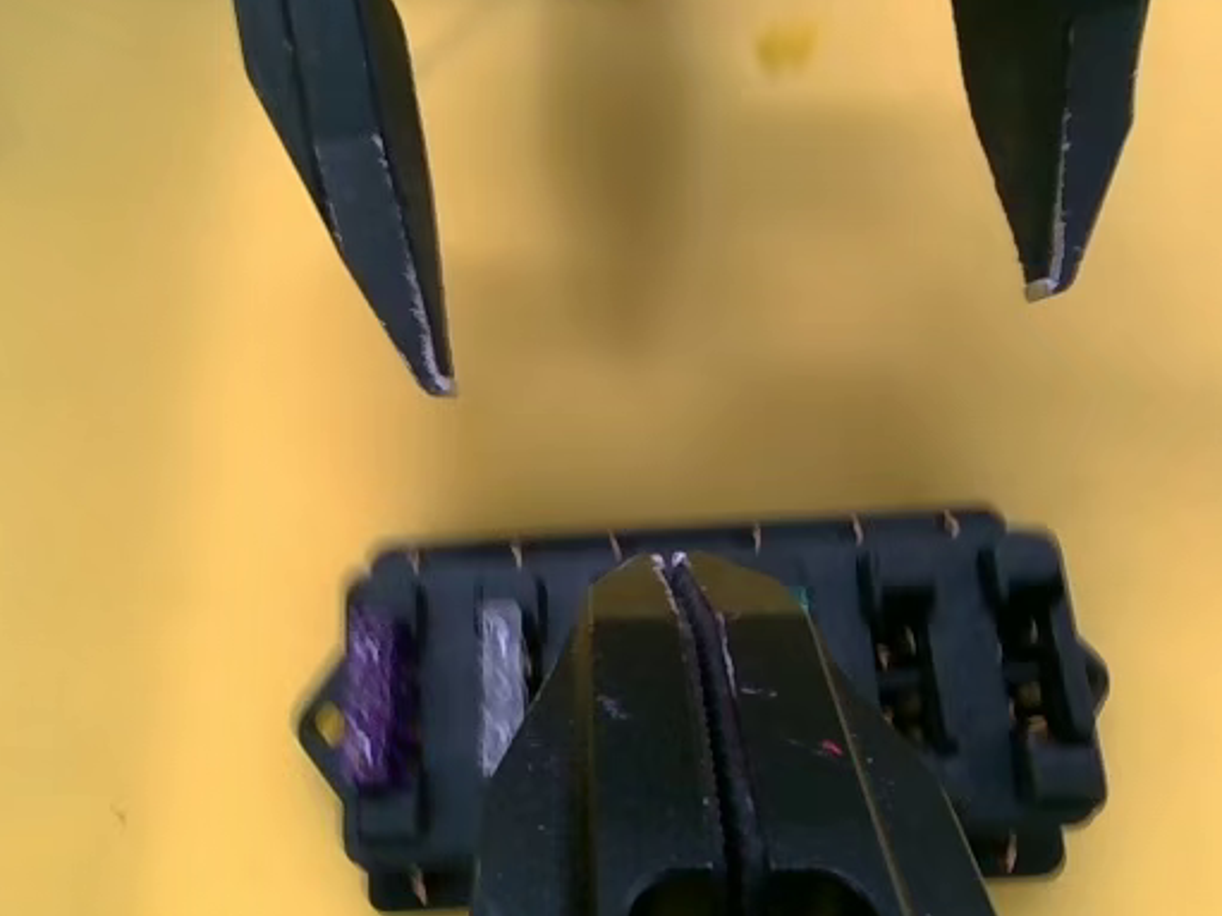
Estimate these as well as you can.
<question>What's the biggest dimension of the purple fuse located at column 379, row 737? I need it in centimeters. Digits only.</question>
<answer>2.0</answer>
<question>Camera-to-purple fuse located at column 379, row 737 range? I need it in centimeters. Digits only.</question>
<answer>10.8</answer>
